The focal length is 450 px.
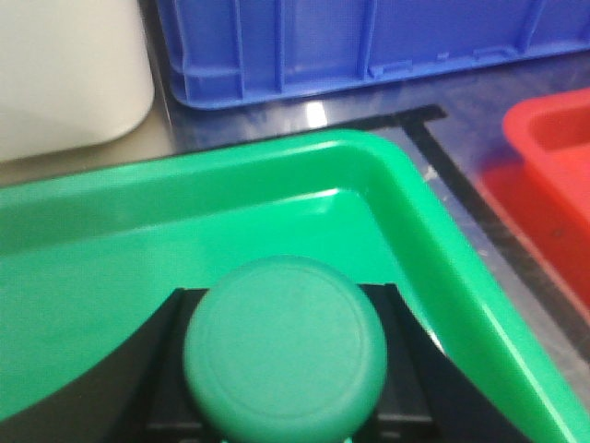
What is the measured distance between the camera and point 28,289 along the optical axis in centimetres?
23.1

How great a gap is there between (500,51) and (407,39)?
0.087 m

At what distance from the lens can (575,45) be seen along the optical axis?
37.6 centimetres

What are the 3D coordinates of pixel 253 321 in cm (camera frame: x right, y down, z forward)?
(-0.5, 2.2, 8.3)

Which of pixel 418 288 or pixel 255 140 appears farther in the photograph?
pixel 255 140

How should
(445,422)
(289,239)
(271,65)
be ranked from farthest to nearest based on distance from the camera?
(271,65) → (289,239) → (445,422)

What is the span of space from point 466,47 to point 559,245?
0.595 feet

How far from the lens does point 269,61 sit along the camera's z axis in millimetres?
316

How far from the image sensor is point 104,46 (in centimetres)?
26.0

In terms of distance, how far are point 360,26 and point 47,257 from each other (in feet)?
0.806

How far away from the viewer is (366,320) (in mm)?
82

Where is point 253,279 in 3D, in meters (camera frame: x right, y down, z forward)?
(-0.006, 0.015, 0.089)

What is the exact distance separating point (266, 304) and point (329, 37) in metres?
0.269

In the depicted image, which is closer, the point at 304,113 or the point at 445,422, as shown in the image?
the point at 445,422

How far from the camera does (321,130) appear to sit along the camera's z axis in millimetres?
318

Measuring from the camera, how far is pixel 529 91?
34.7 centimetres

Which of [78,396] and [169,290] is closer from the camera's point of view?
[78,396]

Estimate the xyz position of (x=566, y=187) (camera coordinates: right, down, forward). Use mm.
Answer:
(146, -7, 234)

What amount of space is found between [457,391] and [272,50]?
0.896 ft

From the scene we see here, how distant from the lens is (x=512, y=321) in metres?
0.183

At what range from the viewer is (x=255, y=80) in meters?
0.323

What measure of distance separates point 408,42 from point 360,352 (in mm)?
308

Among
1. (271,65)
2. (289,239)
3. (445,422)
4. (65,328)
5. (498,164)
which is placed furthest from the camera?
(271,65)
